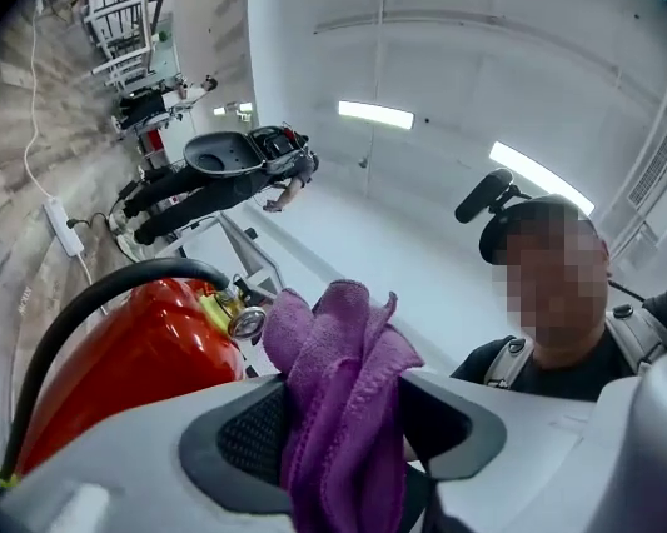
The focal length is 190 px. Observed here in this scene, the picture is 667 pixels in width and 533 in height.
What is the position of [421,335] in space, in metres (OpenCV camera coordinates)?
(0.872, 0.687, 1.689)

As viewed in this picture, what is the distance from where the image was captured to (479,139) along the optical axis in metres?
1.76

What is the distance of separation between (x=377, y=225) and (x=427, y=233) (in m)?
0.80

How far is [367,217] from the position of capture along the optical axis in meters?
2.96

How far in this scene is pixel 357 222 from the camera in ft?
9.40

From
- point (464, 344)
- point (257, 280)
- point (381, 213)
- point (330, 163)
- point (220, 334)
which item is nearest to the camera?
point (220, 334)

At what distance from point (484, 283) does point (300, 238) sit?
102.30 inches

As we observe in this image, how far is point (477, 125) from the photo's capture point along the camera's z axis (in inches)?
66.54

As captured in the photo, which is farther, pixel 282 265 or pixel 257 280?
pixel 282 265

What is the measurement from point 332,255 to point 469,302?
5.893ft

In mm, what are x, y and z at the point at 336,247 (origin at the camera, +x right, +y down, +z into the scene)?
(32, -260, 2504)

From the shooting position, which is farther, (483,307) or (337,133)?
(337,133)

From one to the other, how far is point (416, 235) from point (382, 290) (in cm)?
118.3

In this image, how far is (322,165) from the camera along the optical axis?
3.69m

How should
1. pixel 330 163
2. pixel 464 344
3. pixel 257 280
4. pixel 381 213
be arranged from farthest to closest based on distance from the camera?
pixel 330 163
pixel 381 213
pixel 464 344
pixel 257 280

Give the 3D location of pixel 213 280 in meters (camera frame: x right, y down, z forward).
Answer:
(-0.091, 0.010, 0.130)

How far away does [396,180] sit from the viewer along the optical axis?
2.83 metres

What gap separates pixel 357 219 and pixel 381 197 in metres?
0.71

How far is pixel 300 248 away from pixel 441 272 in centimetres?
188.9

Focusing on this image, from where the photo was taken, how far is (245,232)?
1.58 meters

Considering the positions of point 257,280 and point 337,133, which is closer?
point 257,280

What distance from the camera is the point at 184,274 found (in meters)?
0.11

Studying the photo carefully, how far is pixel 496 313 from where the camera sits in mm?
1787
